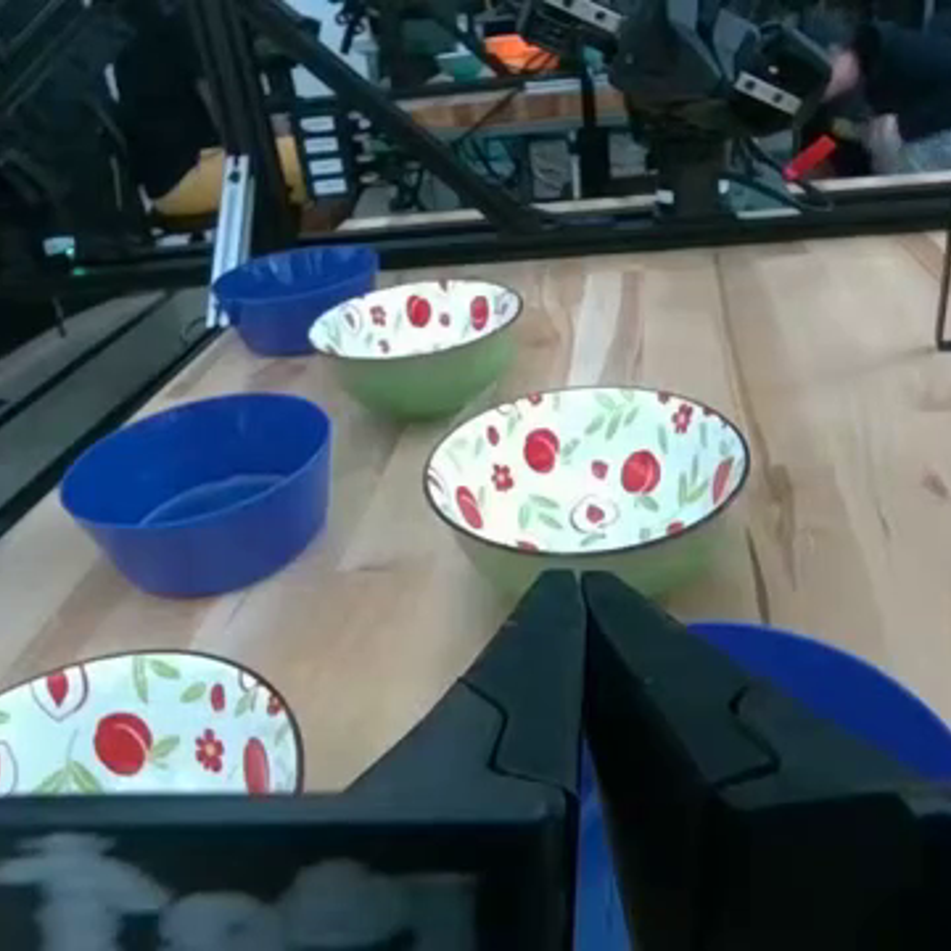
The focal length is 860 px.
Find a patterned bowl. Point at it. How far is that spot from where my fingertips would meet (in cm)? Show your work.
Where the fingertips would meet: pixel (596, 621), depth ≈ 10.9 cm
Patterned bowl: pixel (585, 479), depth ≈ 38.2 cm
Ahead = object depth - fingertip depth = 38.2 - 10.9 = 27.3 cm
Right of the fingertips ≈ 2.2 cm
Down from the fingertips ≈ -1.7 cm
Straight-line distance = √(ahead² + right² + down²) = √(27.3² + 2.2² + (-1.7)²) = 27.4 cm
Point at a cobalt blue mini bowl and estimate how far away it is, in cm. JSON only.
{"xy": [196, 492], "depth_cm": 43.5}
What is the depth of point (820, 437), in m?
0.422
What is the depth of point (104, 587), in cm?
38.0
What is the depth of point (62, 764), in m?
0.244
